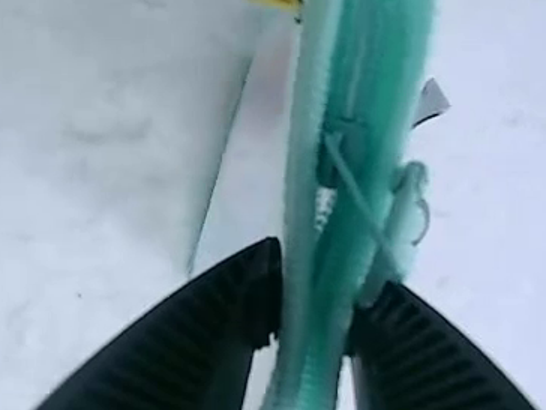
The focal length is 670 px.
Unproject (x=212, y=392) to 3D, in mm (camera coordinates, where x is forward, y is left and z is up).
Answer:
(96, 8, -26)

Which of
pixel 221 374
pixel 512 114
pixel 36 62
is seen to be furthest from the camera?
pixel 512 114

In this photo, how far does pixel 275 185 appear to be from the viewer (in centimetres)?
32.0

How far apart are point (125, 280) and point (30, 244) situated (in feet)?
0.142

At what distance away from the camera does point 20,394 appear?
305mm

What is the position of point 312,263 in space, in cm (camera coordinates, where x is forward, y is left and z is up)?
(13.6, -0.8, -1.2)

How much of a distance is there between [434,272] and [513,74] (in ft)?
0.392

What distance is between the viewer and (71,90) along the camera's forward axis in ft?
0.894

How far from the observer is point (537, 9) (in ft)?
1.160

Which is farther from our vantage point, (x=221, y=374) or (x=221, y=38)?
(x=221, y=38)

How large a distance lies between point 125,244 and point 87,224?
19mm

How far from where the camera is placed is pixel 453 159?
36.1 centimetres

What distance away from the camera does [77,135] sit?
0.916ft

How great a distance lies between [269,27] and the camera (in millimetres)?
293

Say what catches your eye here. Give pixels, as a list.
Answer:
- pouch (351,80)
- thin green cord (357,195)

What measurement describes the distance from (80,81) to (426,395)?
0.217 metres

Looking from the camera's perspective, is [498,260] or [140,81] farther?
[498,260]

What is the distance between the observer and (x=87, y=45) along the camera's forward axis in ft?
0.885
